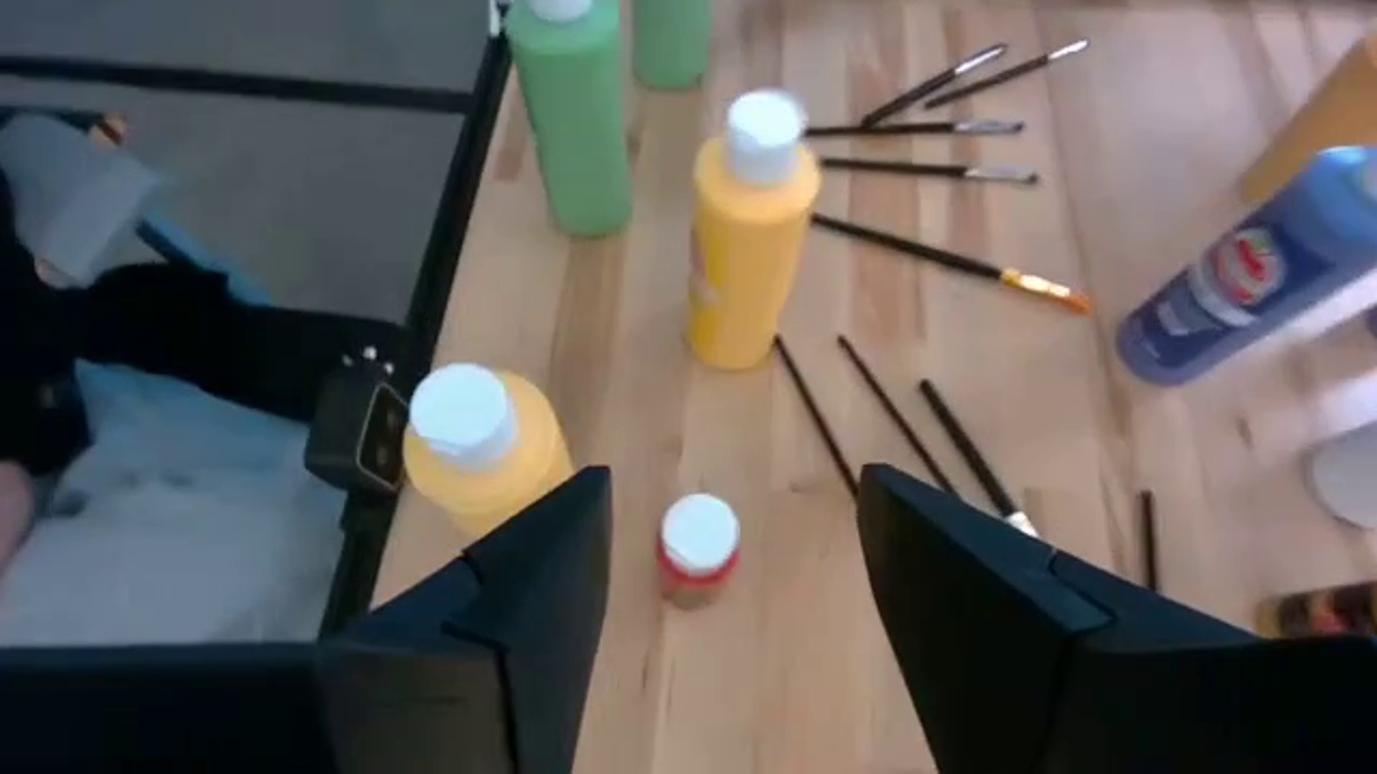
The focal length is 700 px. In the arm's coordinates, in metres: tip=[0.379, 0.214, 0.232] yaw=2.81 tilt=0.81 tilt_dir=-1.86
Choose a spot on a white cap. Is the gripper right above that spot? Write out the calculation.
White cap: at (698, 547)
Going straight down, the gripper lands at: (730, 648)
Gap right in the image: about -0.012 m
Gap up in the image: about 0.025 m
Image right, in the arm's axes = (cos(yaw), sin(yaw)) = (cos(2.81), sin(2.81)) = (-0.946, 0.326)
Image up, in the arm's axes = (-sin(yaw), cos(yaw)) = (-0.326, -0.946)
Move = gap right * image right + gap up * image up = -0.012 * (-0.946, 0.326) + 0.025 * (-0.326, -0.946) = (0.003, -0.028) m
Target = tip + move = (0.379, 0.214) + (0.003, -0.028) = (0.382, 0.186) m
Distance to move = sqrt(0.003^2 + (-0.028)^2) = 0.028 m
Lined up (within 0.02 m)? 0.028 >= 0.02, so no
